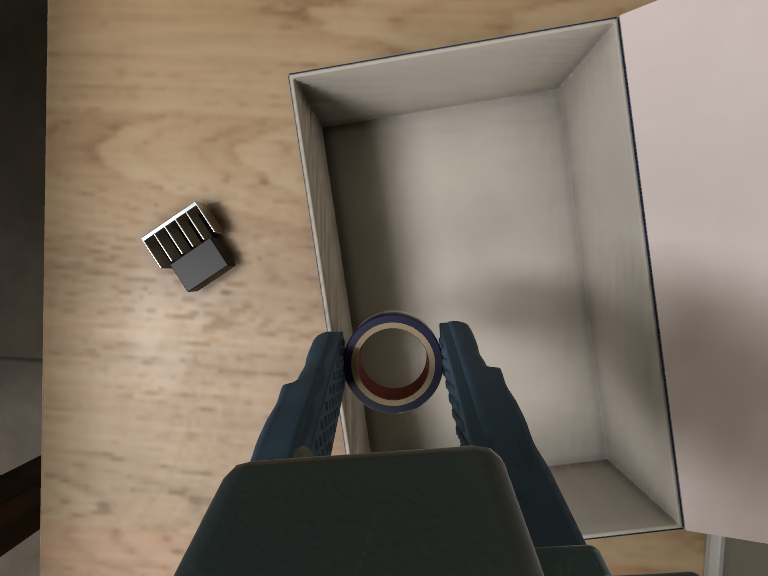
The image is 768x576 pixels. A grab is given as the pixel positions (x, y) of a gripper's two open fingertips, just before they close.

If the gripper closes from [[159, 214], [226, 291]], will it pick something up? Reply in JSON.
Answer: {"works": true}

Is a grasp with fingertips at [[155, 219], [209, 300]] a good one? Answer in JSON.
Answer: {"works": true}

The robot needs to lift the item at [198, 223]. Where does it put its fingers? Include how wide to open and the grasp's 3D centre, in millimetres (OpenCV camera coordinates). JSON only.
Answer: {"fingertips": [[155, 278], [238, 221]], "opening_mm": 63, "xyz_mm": [-115, -23, 265]}

